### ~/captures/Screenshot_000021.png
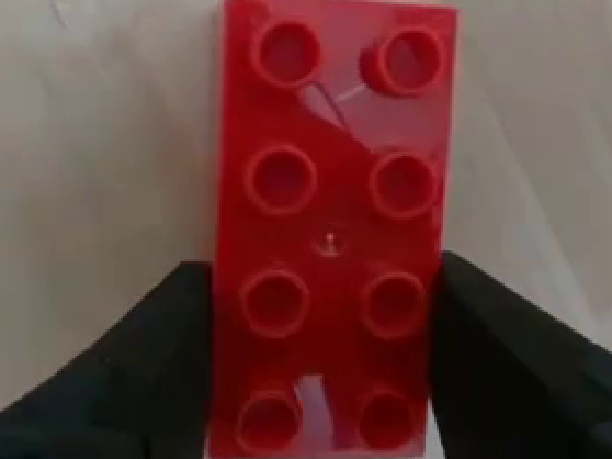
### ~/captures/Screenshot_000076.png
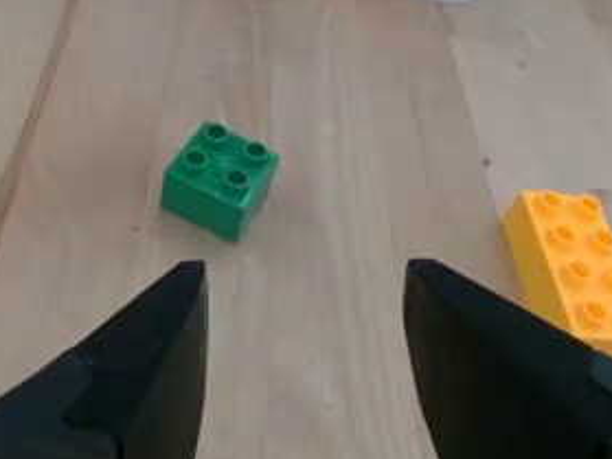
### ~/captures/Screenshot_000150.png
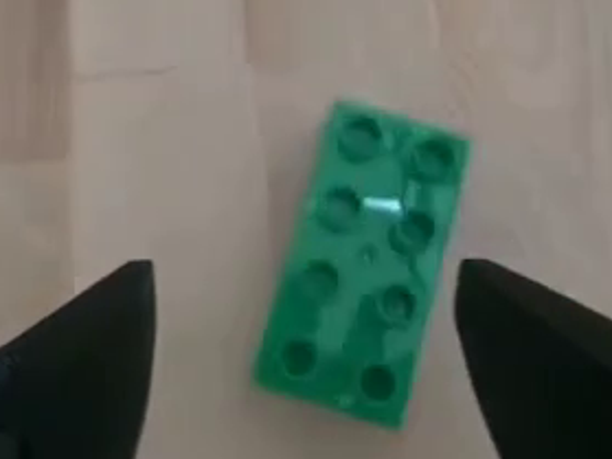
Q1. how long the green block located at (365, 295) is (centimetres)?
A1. 6.1

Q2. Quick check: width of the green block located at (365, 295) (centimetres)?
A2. 3.1

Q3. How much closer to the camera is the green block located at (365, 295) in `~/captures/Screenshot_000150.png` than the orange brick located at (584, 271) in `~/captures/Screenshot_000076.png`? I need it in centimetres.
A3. 8.7

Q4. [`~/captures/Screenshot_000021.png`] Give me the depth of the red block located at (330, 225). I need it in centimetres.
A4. 9.0

